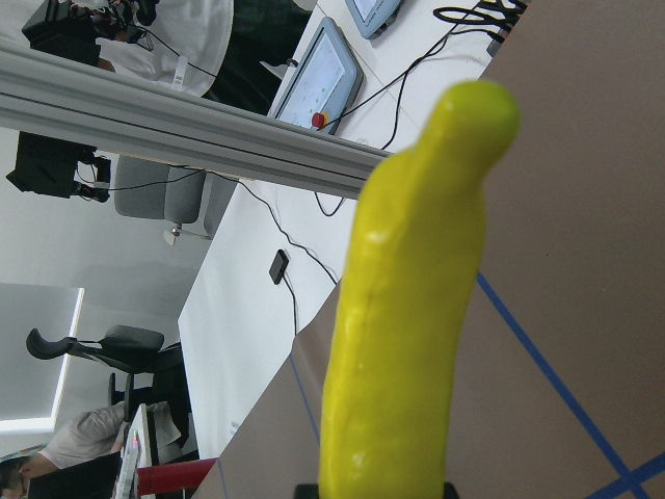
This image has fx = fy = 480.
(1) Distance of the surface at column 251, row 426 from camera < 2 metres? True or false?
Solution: True
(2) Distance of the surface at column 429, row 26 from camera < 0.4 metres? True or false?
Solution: False
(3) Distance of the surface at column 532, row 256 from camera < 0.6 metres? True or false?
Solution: True
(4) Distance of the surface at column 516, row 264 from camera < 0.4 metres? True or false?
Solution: False
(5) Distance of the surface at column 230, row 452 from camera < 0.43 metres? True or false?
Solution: False
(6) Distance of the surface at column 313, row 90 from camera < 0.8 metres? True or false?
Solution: False
